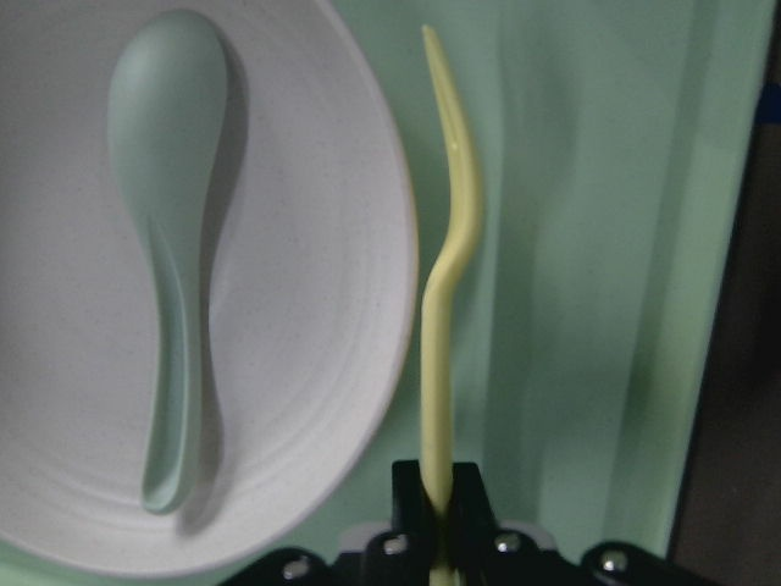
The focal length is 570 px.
**Question:** What's the lateral misalignment of the plate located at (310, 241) relative to the jaws?
**Answer:** 1.5 in left

**Question:** Looking at the gripper, is the pale grey-green spoon off to its left or its right?
**Answer:** Left

**Question:** Determine, in the wrist camera frame, whether the TCP must shift up or down to point straight at the pale grey-green spoon.
**Answer:** Up

**Question:** What's the approach distance from the fingertips to the pale grey-green spoon?
**Answer:** 0.6 in

**Question:** Wrist camera view: which way, up or down, to aim the gripper at the plate?
**Answer:** Up

